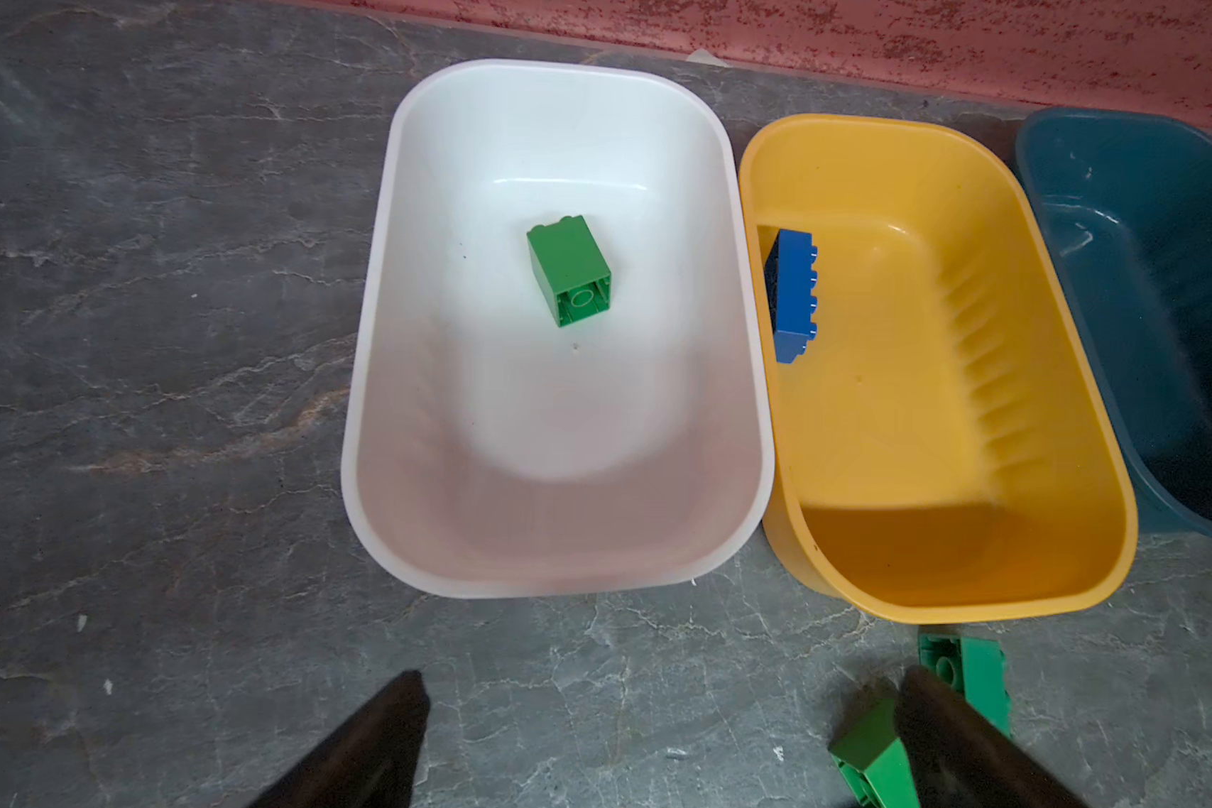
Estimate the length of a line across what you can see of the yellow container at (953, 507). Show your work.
Actual size ≈ 24.8 cm
Opposite edges: (922, 123), (957, 621)
Apparent size = √((957 − 922)² + (621 − 123)²) = 499 px
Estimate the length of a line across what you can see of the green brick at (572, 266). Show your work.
Actual size ≈ 3.5 cm
Opposite edges: (538, 281), (601, 254)
Apparent size = √((601 − 538)² + (281 − 254)²) = 69 px
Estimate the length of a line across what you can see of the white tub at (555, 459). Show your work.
Actual size ≈ 16.4 cm
Opposite edges: (358, 333), (756, 319)
Apparent size = √((756 − 358)² + (333 − 319)²) = 398 px
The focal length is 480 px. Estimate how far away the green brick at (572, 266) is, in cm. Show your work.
Depth = focal length × actual size / apparent size = 480 × 3.5 / 69 = 24.3 cm
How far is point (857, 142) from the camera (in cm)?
27.5
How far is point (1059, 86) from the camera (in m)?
0.41
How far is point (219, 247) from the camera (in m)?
0.26
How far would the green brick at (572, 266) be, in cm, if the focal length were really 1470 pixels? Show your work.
Depth = focal length × actual size / apparent size = 1470 × 3.5 / 69 = 74.6 cm
